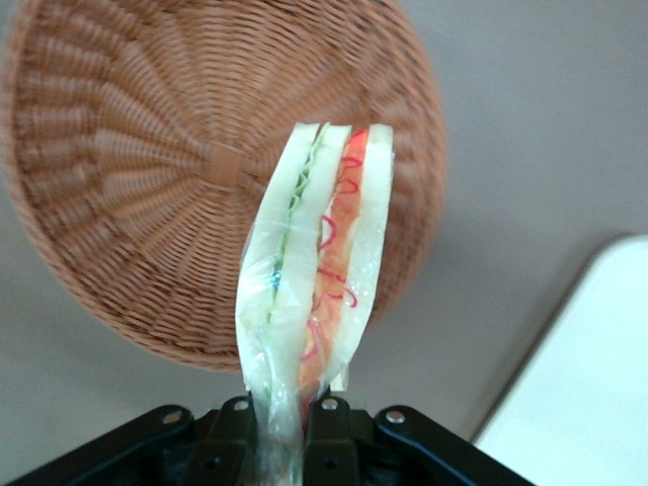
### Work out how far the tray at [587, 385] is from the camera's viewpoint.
31.9 cm

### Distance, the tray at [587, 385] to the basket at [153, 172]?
38.6 cm

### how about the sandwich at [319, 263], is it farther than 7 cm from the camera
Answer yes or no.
Yes

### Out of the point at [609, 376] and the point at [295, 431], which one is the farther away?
The point at [609, 376]

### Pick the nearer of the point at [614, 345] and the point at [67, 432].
The point at [614, 345]

